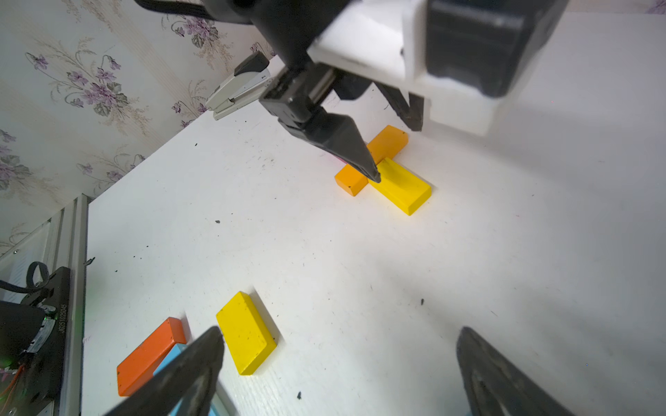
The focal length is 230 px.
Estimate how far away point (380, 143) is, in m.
0.268
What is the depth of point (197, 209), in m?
0.337
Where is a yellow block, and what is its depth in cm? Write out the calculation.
Location: (250, 344)
Edge pixels: (226, 303), (260, 364)
Size in pixels = sqrt((260 - 226)^2 + (364 - 303)^2) = 70 px
Physical size: about 6.0 cm
Distance from the camera = focal length * physical size / size in pixels = 230 * 6.0 / 70 = 19.7 cm
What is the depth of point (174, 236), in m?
0.323
